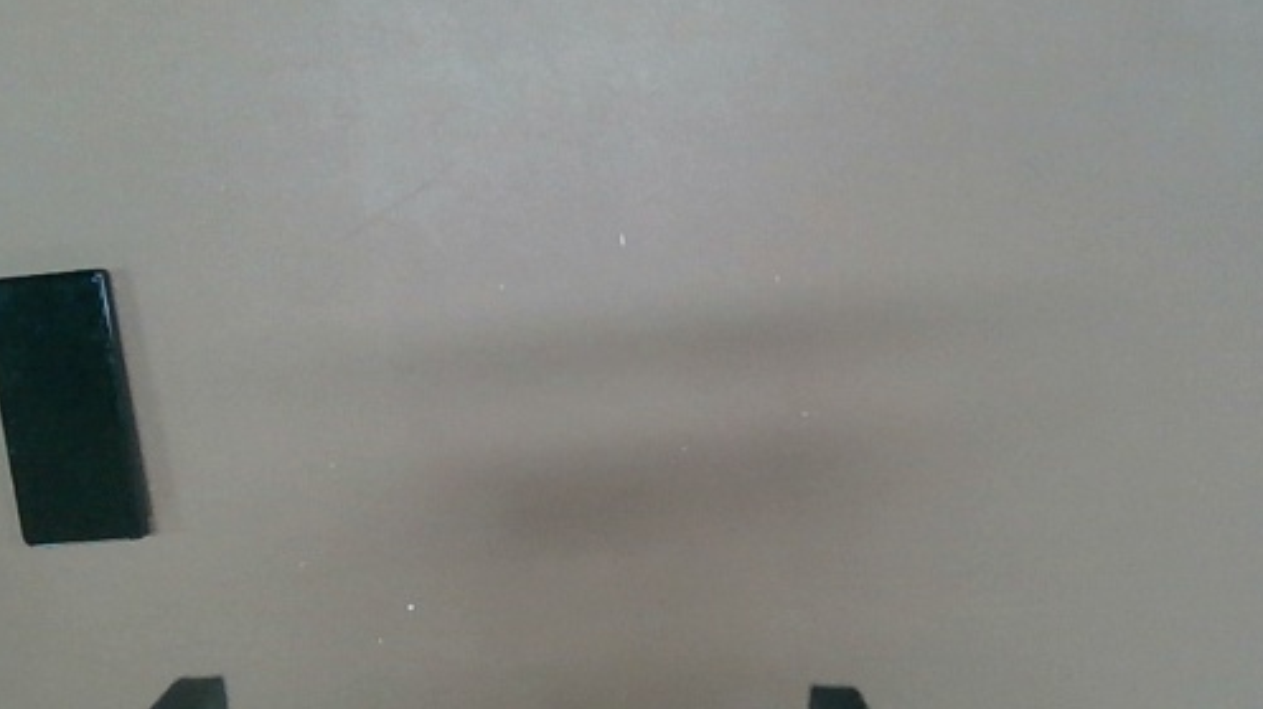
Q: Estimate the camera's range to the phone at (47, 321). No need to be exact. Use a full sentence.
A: The phone at (47, 321) lies at roughly 55 cm from the camera.
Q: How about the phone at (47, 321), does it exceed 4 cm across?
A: Yes.
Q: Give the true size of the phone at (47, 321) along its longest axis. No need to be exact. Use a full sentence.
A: The length of the phone at (47, 321) is about 15 cm.
